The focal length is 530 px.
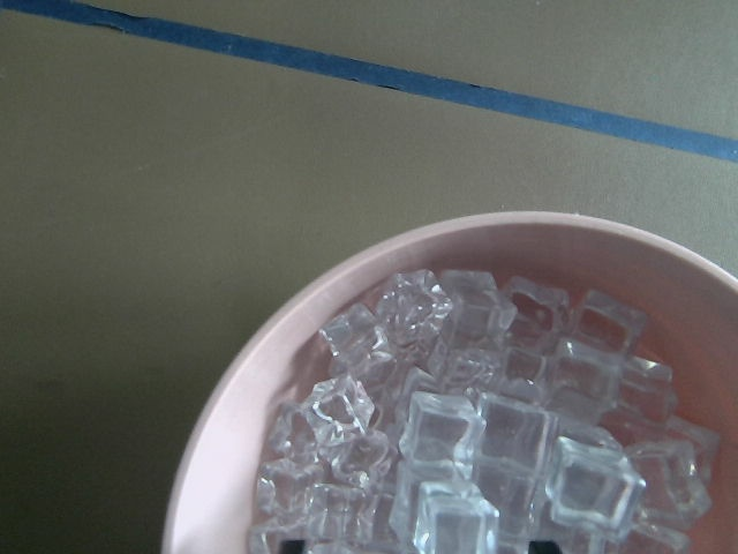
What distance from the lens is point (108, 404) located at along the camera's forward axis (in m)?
0.244

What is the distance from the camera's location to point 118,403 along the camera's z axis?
0.801 ft

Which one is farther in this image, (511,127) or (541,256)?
(511,127)

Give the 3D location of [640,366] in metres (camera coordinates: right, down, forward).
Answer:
(0.099, 0.033, 0.195)

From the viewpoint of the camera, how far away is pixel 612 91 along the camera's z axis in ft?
0.815

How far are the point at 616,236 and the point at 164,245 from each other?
19.1 centimetres

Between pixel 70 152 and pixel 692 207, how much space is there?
11.42 inches

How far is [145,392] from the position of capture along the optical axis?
0.245 metres

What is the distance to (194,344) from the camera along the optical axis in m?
0.245

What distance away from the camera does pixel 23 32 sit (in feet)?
0.818

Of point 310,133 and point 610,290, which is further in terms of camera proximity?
point 310,133

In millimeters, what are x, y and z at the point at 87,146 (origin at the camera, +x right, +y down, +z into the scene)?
(-132, -60, 248)

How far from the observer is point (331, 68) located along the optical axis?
248mm

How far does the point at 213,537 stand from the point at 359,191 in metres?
0.152

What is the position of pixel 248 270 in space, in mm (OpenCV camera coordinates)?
(-56, -2, 246)

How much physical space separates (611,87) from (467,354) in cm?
15.1

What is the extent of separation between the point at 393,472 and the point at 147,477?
12.4 centimetres

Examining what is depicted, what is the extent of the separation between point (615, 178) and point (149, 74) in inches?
8.75

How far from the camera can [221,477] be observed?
0.170 meters

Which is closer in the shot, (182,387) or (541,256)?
(541,256)

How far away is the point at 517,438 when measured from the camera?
187 millimetres
